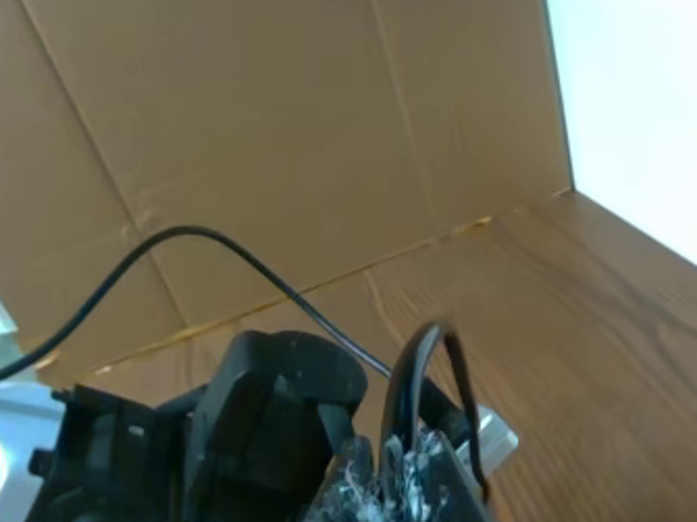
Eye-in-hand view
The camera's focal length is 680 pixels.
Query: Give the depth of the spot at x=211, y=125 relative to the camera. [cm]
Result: 85.5 centimeters
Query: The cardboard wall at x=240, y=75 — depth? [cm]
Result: 83.4 centimeters
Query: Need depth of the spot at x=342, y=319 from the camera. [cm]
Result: 89.3 centimeters
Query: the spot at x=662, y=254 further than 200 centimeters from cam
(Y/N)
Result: N
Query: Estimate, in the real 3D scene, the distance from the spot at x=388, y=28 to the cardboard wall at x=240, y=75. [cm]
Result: 19.3 centimeters
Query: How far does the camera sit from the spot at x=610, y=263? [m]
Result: 0.819 meters
